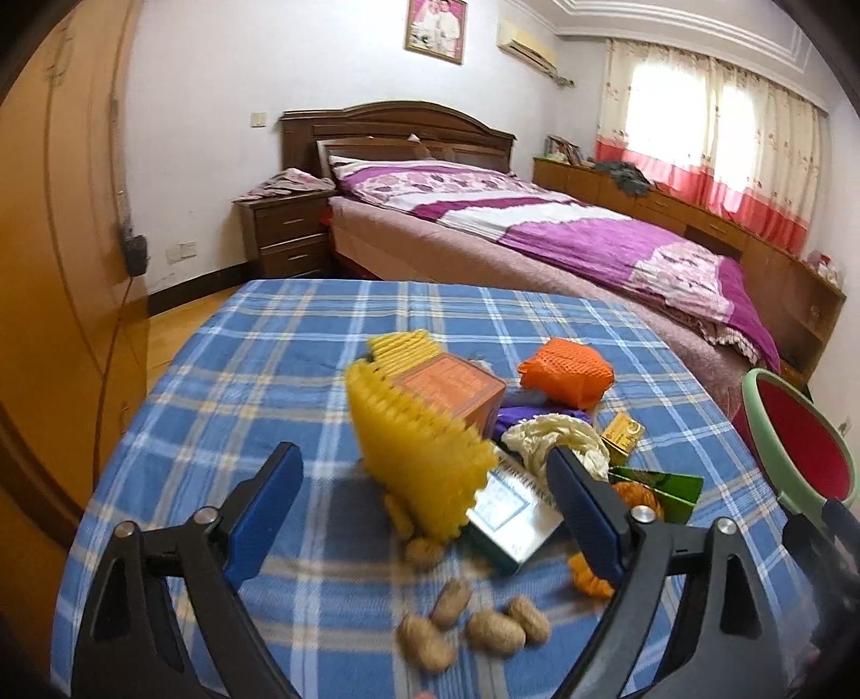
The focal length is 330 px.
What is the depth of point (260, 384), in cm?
24.6
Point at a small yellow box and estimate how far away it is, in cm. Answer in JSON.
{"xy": [623, 436], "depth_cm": 20.4}
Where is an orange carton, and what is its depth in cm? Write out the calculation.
Location: (457, 392)
Edge pixels: (421, 365), (497, 411)
Apparent size = sqrt((497 - 421)**2 + (411 - 365)**2) = 89 px
Physical size ~ 4.8 cm
Distance from the camera = focal length * physical size / apparent size = 330 * 4.8 / 89 = 17.8 cm
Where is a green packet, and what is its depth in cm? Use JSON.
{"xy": [661, 490], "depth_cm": 14.6}
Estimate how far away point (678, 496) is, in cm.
13.5
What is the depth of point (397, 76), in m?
1.638
